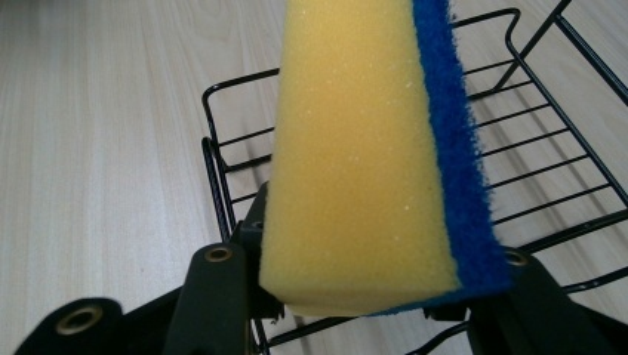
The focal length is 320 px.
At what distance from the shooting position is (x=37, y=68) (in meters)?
0.252

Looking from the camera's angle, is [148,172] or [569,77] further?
[569,77]

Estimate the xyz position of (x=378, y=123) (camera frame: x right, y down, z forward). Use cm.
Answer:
(1.4, -1.1, 6.7)

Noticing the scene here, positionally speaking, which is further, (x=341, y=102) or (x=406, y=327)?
(x=406, y=327)

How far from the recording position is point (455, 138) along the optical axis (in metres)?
0.065

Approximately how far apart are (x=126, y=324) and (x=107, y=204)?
0.169 metres

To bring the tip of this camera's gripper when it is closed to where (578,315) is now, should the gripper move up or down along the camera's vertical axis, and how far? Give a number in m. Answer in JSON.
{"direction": "down", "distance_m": 0.018}

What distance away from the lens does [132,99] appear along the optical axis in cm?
23.8

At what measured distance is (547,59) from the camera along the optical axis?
24.7 cm

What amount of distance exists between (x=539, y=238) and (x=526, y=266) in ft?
0.489

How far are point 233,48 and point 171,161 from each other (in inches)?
4.17

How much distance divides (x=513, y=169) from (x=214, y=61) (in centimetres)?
22.9

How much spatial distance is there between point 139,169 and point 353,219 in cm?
19.5

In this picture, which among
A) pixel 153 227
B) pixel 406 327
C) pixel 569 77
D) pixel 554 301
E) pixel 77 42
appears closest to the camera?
pixel 554 301

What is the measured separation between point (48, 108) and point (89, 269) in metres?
0.133

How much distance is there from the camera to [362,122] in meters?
0.068

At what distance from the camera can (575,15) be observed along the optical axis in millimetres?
266

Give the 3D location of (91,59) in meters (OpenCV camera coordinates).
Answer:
(-0.177, -0.094, 0.255)

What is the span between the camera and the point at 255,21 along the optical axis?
0.875 feet

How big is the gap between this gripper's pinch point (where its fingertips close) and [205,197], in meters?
0.121

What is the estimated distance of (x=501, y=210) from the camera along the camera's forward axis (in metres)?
0.199

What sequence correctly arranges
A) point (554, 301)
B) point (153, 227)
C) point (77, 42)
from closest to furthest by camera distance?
point (554, 301), point (153, 227), point (77, 42)

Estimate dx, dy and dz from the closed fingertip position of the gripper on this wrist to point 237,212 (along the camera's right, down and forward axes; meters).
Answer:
(-0.056, 0.015, 0.087)

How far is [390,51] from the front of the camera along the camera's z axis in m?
0.072

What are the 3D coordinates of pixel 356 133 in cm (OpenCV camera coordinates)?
(0.9, -0.9, 6.7)

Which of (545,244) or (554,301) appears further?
(545,244)

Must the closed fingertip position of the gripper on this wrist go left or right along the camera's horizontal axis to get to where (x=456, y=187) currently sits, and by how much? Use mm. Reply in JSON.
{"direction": "right", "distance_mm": 19}
